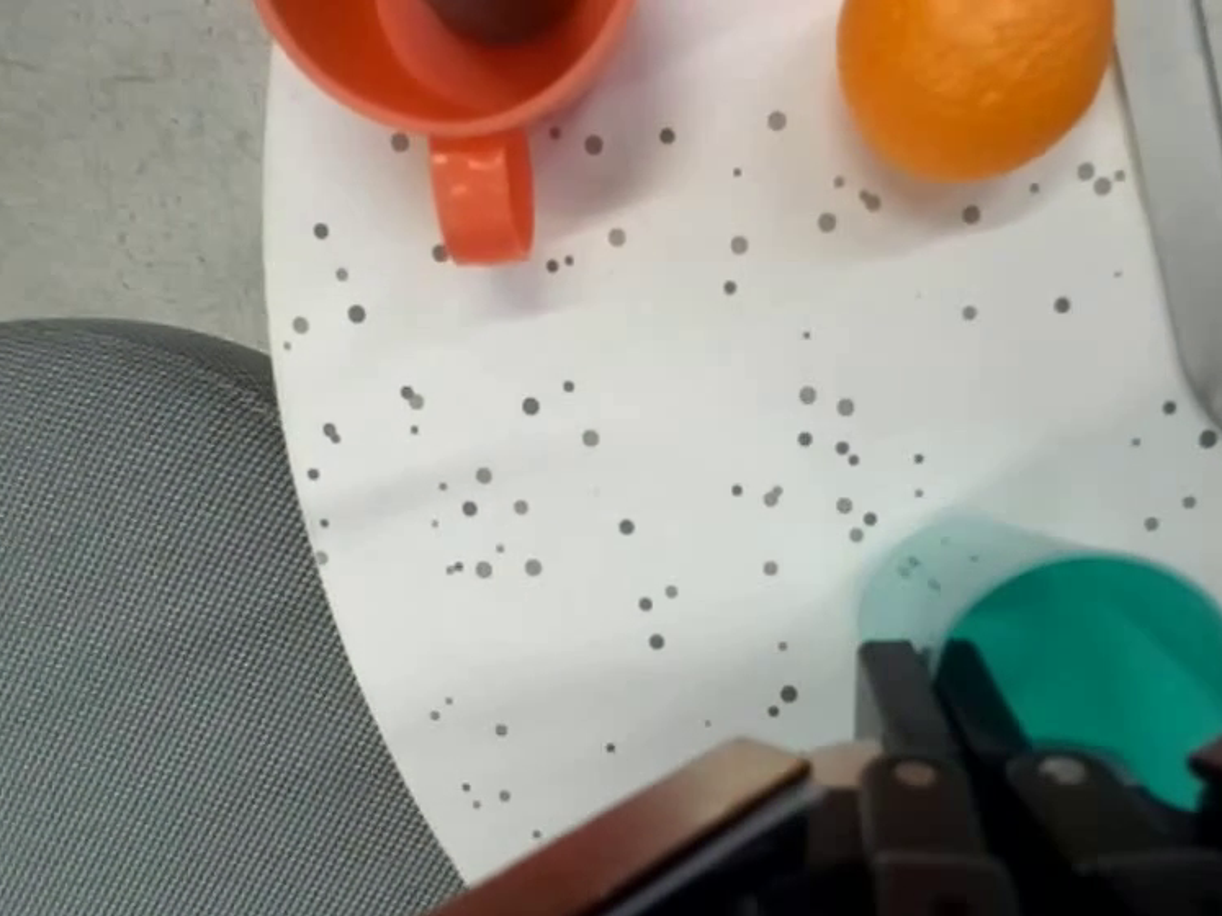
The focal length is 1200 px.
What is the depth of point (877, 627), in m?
0.23
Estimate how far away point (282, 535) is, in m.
0.32
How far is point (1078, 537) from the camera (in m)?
0.23
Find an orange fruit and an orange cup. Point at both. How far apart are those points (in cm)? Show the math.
Orange fruit: pixel (967, 71), depth ≈ 17.5 cm
Orange cup: pixel (444, 76), depth ≈ 20.3 cm
Gap in the image plane ≈ 8.4 cm
Depth gap = 20.3 - 17.5 = 2.8 cm
Straight-line distance = √(gap in the image plane² + depth gap²) = √(8.4² + 2.8²) = 8.9 cm
